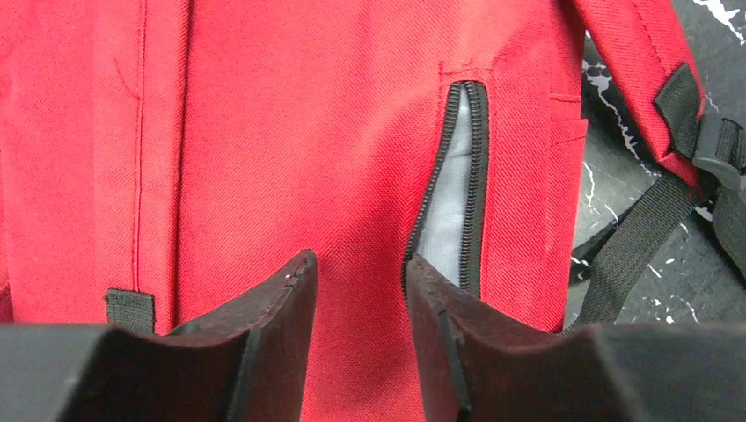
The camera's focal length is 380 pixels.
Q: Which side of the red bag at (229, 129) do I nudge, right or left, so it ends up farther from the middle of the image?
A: right
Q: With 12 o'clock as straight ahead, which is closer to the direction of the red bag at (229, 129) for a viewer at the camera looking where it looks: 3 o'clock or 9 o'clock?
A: 9 o'clock
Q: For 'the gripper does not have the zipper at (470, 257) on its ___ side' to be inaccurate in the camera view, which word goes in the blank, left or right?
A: right
